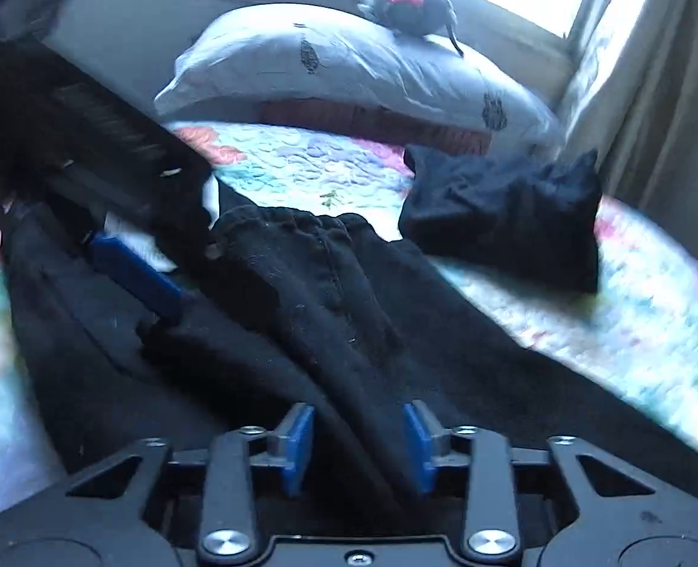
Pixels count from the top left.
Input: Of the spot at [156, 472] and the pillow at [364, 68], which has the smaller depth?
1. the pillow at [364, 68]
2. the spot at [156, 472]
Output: 2
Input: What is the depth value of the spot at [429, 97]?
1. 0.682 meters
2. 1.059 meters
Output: 1
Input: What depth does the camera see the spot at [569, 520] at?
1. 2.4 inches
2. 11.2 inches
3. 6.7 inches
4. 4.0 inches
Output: 1
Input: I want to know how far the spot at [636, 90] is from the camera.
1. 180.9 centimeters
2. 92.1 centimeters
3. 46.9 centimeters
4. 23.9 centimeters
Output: 2
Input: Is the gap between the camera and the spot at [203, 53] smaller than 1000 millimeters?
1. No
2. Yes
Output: 2
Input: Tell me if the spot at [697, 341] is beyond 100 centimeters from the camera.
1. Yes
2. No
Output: 2
